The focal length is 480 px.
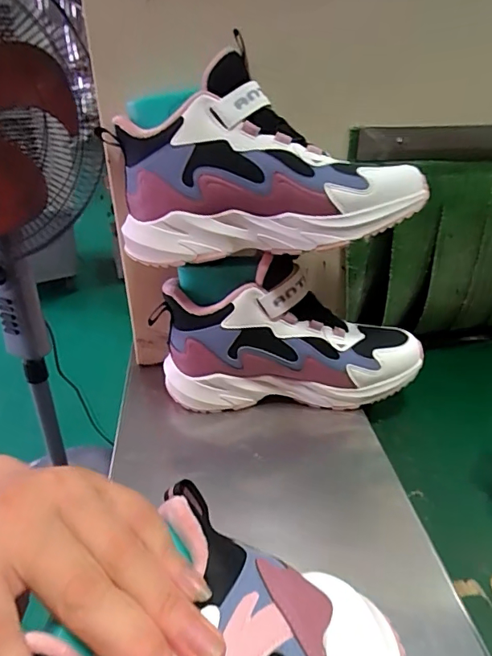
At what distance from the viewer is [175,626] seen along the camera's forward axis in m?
0.17

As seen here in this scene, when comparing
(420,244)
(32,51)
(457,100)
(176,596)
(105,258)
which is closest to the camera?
(176,596)

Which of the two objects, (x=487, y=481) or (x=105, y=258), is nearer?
(x=487, y=481)

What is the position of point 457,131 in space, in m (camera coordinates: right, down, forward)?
(0.202, -0.187, 0.456)

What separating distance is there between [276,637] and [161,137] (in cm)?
34.3

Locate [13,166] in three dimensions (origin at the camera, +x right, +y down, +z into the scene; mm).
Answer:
(-363, -253, 747)

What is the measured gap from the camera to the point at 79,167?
828 millimetres

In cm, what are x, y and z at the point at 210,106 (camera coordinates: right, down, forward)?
(-2.8, -17.1, 36.9)

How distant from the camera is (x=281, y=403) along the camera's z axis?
1.546 ft

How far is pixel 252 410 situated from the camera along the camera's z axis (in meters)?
0.47

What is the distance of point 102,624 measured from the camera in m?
0.16

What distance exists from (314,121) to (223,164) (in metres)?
0.15

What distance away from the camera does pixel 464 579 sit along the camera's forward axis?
34.5 centimetres

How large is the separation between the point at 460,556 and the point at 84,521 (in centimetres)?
29.6

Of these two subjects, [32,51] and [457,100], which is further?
[32,51]

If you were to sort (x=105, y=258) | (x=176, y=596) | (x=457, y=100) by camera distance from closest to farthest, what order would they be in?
1. (x=176, y=596)
2. (x=457, y=100)
3. (x=105, y=258)

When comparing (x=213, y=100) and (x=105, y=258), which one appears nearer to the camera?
(x=213, y=100)

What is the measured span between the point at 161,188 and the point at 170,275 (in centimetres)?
9.4

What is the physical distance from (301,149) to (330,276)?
6.99 inches

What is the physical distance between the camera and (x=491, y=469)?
0.43 meters

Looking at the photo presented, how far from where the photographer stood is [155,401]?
0.51 metres

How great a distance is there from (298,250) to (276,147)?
81 mm

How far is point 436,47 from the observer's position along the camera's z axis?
0.978ft
